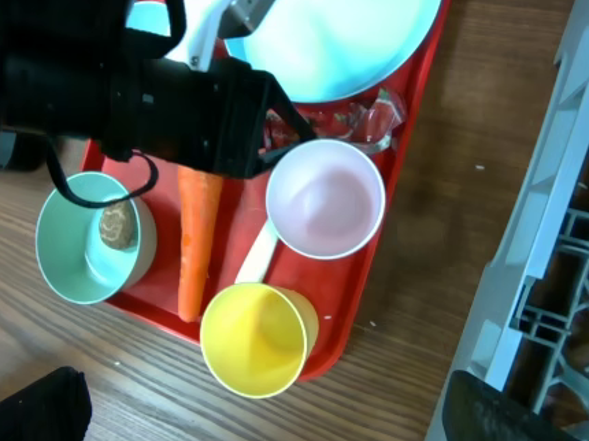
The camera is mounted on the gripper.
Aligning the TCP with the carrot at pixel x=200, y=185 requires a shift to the left.
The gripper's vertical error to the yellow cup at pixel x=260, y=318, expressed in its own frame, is 15cm down.
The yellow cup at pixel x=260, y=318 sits 27cm from the gripper's fingertips.
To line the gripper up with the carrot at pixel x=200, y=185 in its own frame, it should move 5cm left and 5cm down.
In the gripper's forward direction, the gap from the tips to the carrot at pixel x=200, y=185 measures 28cm.
